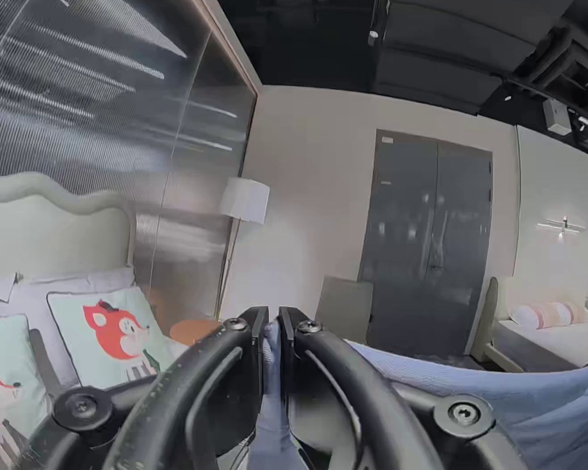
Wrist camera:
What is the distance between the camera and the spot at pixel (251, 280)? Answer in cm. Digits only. 256.5
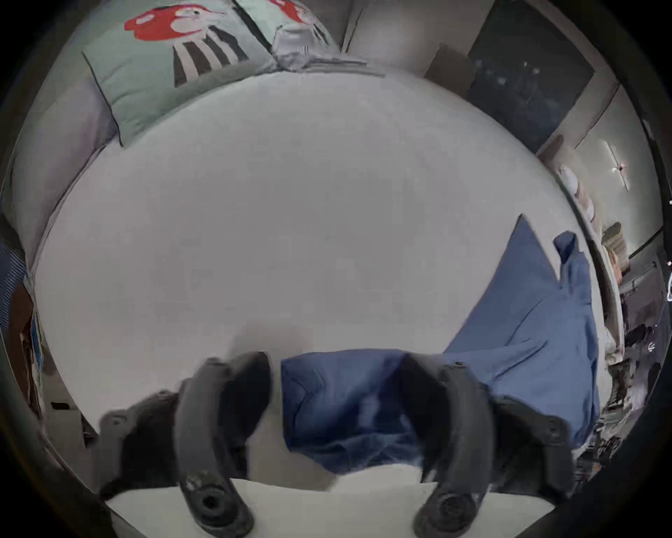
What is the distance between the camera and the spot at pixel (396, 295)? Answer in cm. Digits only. 13.5
